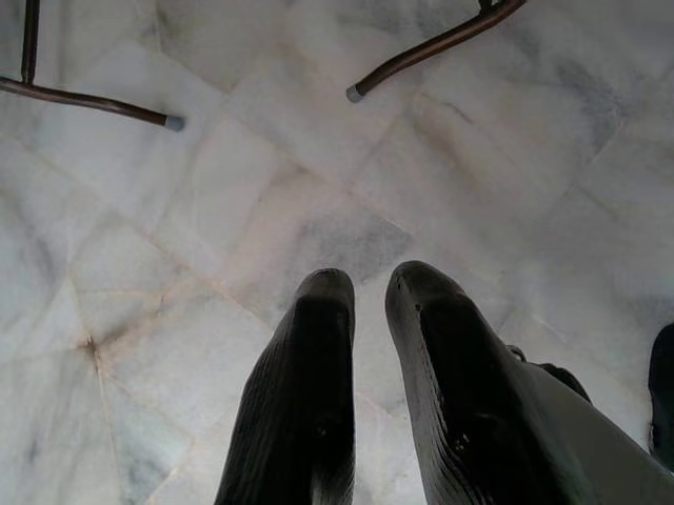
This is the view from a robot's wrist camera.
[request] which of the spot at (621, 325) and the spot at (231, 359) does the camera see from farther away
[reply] The spot at (231, 359)
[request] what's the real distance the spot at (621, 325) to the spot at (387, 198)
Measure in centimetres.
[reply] Approximately 39.0 cm
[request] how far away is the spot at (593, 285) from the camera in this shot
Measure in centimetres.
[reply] Approximately 62.3 cm
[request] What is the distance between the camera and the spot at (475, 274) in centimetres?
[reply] Approximately 65.7 cm
